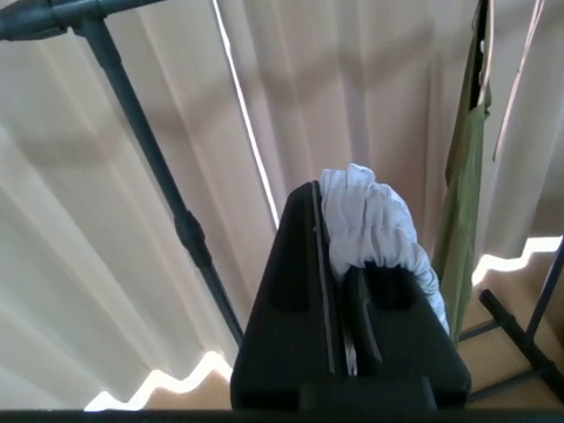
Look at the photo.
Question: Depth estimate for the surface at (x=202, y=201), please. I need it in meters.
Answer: About 0.81 m

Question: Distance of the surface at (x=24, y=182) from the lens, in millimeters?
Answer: About 694 mm

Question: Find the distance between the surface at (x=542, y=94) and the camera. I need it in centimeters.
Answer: About 83 cm

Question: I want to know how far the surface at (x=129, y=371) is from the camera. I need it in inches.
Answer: About 45 in

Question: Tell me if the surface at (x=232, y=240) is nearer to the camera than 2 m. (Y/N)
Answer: Y

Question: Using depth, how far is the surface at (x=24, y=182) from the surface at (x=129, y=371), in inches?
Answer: About 27 in

